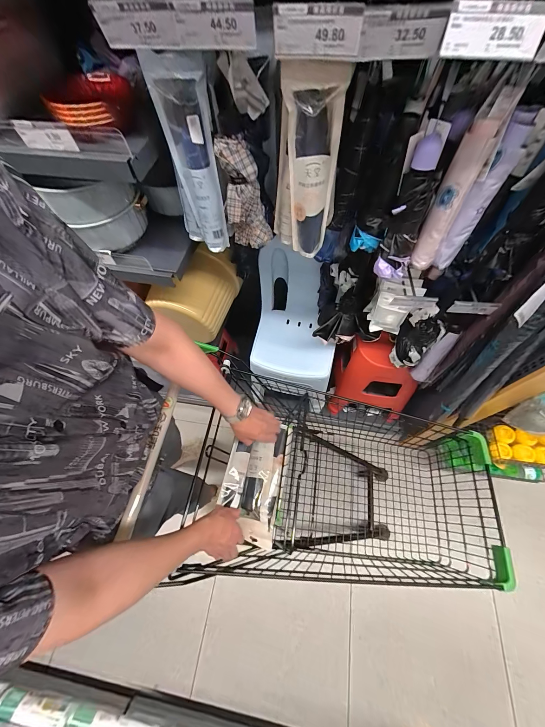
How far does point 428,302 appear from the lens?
2.074ft

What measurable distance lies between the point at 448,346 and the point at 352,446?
0.483 m

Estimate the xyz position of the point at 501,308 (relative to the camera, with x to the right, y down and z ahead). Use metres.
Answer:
(0.521, -0.124, 0.606)

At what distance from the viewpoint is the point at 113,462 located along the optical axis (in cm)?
36.8

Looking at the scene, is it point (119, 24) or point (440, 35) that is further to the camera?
point (119, 24)

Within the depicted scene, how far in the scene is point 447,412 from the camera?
2.837 ft

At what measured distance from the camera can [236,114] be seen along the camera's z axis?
52.6 cm

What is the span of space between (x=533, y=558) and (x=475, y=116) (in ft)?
5.681

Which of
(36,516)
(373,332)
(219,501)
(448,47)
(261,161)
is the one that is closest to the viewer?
(36,516)

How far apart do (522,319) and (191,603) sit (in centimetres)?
158.6

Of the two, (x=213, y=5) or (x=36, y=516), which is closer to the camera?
(x=36, y=516)

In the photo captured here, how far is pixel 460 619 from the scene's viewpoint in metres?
1.081

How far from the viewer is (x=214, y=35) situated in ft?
1.072

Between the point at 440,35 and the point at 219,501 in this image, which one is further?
the point at 219,501

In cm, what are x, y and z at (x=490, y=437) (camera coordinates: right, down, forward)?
(78.5, 26.6, 95.8)

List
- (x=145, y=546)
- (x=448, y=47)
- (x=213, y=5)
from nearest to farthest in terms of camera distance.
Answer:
(x=448, y=47), (x=213, y=5), (x=145, y=546)

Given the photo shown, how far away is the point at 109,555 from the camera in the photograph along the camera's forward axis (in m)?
0.351

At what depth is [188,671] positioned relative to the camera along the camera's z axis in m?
1.045

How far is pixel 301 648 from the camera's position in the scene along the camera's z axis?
1.051 metres

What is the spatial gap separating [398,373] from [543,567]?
1.181 meters

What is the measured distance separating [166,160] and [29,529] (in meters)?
0.715

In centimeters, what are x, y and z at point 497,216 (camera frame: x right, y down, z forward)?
(45.5, -29.7, 53.8)

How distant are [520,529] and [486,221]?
4.834 ft
